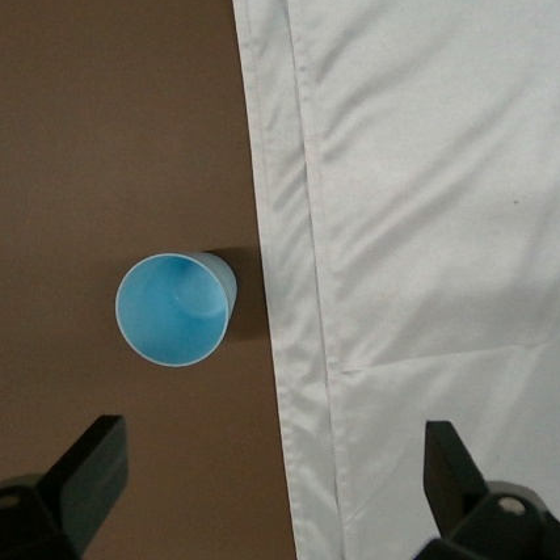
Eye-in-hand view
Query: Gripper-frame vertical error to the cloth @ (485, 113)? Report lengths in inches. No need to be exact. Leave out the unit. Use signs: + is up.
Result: 6
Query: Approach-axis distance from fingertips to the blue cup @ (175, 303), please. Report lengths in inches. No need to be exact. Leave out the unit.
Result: 10
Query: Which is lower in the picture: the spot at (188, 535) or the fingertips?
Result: the spot at (188, 535)
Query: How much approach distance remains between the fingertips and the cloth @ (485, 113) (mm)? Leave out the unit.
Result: 237
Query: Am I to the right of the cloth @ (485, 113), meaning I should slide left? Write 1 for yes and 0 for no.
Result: 0
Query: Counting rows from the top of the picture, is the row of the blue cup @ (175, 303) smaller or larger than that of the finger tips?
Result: smaller
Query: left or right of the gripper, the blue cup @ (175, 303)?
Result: left
